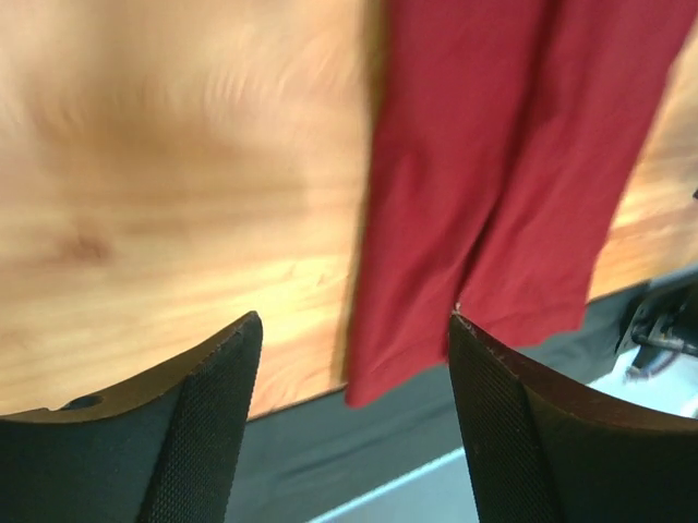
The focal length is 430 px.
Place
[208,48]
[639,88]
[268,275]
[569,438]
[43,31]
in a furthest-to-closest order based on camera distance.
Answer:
[639,88] → [268,275] → [208,48] → [43,31] → [569,438]

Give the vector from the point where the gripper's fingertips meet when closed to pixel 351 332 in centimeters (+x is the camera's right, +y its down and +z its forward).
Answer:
(-0.1, 1.7, 8.4)

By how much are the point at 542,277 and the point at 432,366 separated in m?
0.096

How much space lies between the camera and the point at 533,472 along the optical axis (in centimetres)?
7.5

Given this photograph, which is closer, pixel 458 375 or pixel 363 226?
pixel 458 375

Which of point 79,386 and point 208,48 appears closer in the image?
point 208,48

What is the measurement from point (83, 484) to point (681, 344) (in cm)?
55.0

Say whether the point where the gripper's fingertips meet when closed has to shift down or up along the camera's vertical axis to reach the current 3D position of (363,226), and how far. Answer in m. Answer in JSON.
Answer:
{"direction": "up", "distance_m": 0.039}

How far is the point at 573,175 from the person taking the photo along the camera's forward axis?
253 millimetres

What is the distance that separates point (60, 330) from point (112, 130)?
0.079 meters

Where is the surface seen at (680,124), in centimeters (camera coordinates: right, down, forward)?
(22.7, -9.8, 29.5)

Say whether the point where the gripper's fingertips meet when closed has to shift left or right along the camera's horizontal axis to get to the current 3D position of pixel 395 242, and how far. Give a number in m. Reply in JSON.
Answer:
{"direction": "right", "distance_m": 0.020}

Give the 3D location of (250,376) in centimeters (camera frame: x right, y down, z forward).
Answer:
(-3.3, 3.4, 13.1)

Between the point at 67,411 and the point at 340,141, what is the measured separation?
0.460 ft

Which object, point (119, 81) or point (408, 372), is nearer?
point (119, 81)

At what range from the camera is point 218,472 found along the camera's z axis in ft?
0.334

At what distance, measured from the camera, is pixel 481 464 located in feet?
0.346

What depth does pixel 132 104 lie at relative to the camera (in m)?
0.135

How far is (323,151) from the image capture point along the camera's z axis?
0.577 ft

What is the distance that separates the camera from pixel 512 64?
0.634ft

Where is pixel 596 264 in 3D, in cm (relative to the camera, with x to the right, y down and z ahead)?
(17.8, 0.0, 31.4)

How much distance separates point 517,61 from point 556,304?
0.183m

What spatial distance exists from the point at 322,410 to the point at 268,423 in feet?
0.108

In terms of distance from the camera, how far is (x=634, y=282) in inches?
15.20

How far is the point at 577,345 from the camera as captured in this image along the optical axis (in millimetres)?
384

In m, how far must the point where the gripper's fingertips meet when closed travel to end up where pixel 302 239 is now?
0.058

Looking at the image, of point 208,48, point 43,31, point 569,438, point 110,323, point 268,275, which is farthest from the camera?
point 268,275
